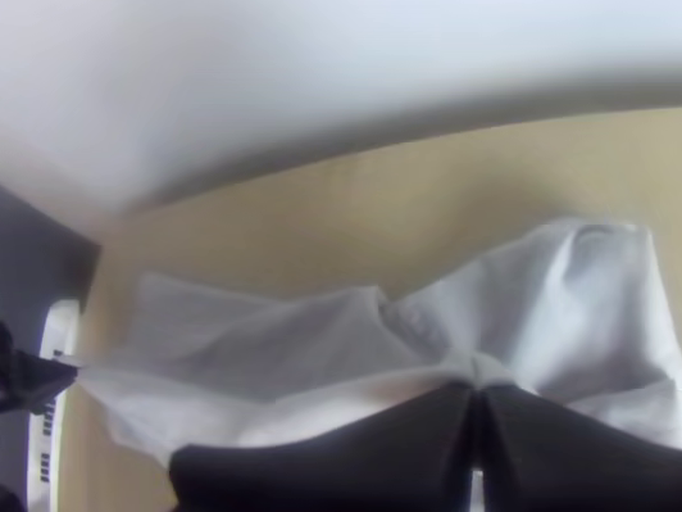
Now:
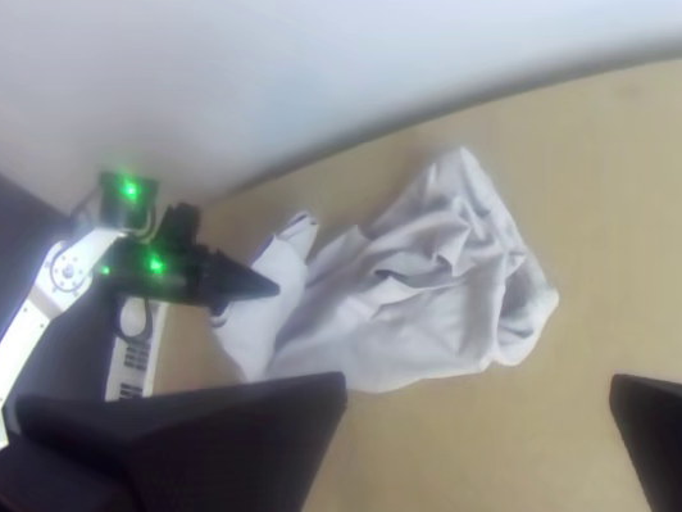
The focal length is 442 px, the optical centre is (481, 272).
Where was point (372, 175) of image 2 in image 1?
[287, 226]
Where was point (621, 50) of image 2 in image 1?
[679, 68]
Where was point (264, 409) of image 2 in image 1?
on the gripper
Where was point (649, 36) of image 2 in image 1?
out of view
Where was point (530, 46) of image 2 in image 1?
[545, 44]
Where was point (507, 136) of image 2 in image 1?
[495, 200]
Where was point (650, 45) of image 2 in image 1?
out of view
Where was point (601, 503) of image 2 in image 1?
out of view
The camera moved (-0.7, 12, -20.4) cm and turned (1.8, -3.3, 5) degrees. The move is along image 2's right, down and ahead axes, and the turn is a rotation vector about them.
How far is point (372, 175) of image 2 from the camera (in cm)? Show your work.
Same point in image 1: (287, 226)
Lens distortion: too large to triangulate
Estimated depth ~ 59.3 cm
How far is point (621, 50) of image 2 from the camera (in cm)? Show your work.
Same point in image 1: (679, 68)
Lens distortion: too large to triangulate
Estimated depth ~ 57.0 cm
